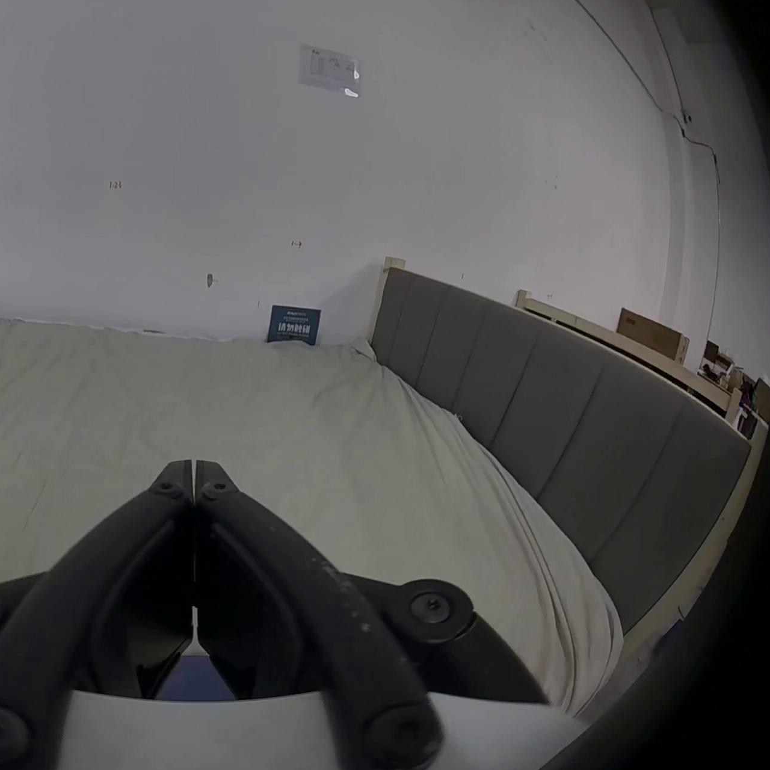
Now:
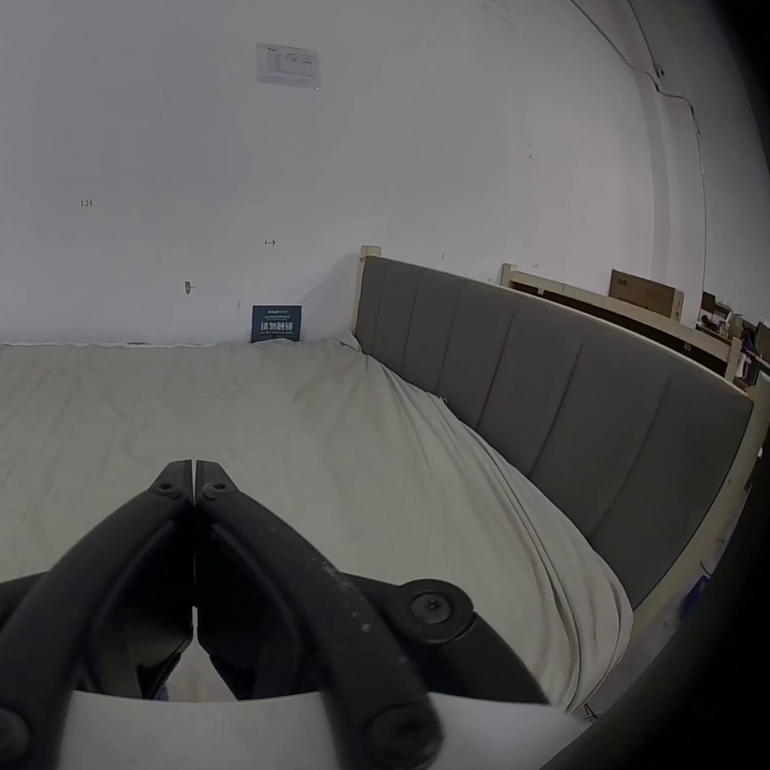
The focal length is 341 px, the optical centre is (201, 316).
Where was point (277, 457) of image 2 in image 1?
[297, 459]
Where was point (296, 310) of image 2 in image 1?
[315, 314]
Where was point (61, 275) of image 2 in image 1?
[82, 255]
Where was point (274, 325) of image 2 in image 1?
[291, 327]
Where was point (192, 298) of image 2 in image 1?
[211, 292]
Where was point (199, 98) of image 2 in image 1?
[239, 91]
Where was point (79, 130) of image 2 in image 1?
[114, 110]
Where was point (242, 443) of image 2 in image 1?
[261, 441]
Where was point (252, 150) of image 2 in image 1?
[287, 149]
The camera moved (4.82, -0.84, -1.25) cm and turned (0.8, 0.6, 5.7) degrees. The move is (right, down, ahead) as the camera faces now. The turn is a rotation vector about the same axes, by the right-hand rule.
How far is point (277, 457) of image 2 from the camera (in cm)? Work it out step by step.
Match in image 1: (297, 459)
Lens distortion: too large to triangulate
Estimated depth ≈ 53.0 cm
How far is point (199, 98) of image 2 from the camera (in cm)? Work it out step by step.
Match in image 1: (239, 91)
Lens distortion: too large to triangulate
Estimated depth ≈ 96.7 cm
